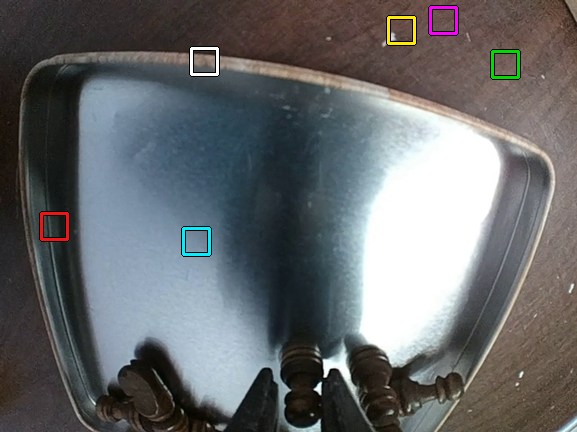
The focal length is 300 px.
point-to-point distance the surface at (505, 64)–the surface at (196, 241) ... 11.7 centimeters
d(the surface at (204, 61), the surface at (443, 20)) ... 7.2 centimeters
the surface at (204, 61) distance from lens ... 6.5 centimeters
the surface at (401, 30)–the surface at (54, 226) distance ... 13.4 centimeters
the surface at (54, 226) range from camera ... 8.7 centimeters
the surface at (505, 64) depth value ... 7.4 centimeters
